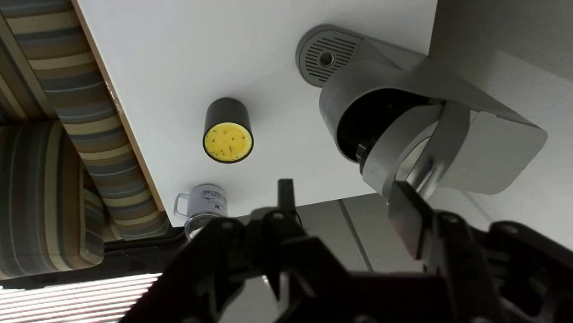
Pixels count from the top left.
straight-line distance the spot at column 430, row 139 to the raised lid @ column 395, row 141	3.2 centimetres
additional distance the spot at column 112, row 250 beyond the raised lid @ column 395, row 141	79.4 centimetres
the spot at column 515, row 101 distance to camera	68.9 centimetres
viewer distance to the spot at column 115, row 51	56.3 centimetres
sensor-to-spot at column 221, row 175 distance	74.4 centimetres
